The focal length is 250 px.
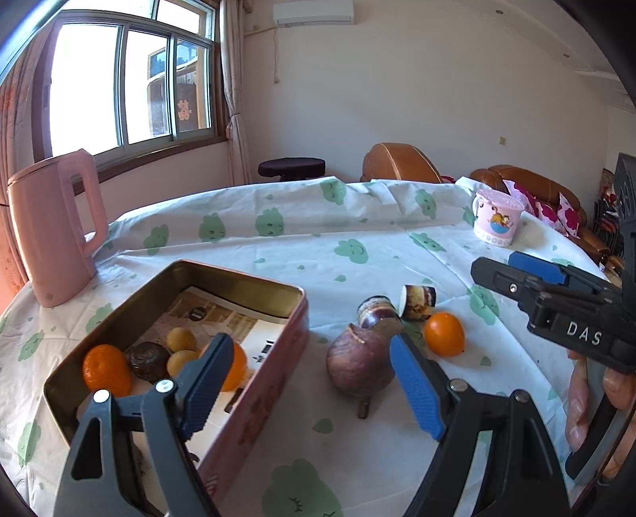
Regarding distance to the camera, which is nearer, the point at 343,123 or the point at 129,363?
the point at 129,363

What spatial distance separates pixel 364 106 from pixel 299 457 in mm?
2570

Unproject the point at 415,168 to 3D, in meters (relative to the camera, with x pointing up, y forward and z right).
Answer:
(0.576, 1.181, 0.580)

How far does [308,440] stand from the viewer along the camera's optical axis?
0.128 m

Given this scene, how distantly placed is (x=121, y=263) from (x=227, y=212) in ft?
0.646

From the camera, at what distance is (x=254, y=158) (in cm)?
234.4

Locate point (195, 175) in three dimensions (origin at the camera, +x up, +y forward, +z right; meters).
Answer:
(0.747, 1.624, -0.895)

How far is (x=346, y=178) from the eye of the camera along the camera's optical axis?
2384 mm

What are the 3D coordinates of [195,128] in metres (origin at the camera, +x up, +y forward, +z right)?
(1.256, 1.678, -1.007)

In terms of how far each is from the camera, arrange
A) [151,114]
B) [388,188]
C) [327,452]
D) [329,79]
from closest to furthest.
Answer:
1. [327,452]
2. [388,188]
3. [151,114]
4. [329,79]

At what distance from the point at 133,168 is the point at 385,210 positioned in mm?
1368

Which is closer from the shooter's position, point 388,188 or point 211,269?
point 211,269

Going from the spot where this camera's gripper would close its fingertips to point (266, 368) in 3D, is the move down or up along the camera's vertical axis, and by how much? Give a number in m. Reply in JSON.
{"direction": "down", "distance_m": 0.021}

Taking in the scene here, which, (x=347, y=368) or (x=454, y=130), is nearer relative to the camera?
(x=347, y=368)

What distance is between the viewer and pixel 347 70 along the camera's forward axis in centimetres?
174.1

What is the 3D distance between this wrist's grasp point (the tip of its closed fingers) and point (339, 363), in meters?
0.028

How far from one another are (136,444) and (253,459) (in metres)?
0.090

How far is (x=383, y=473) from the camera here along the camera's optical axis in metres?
0.105

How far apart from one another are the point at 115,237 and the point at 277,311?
1.128ft

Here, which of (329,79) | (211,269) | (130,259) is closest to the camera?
(211,269)

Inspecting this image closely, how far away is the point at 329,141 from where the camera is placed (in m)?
2.190

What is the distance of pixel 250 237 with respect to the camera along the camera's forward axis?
358 millimetres

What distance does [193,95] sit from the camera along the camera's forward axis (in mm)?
1506

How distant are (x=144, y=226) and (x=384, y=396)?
0.411 meters

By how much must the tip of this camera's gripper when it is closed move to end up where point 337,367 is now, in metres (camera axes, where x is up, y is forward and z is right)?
(-0.023, 0.008, 0.016)

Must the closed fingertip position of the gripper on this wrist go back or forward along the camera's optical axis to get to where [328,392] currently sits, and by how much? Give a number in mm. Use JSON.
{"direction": "forward", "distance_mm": 29}

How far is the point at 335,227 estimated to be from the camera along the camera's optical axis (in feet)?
1.232
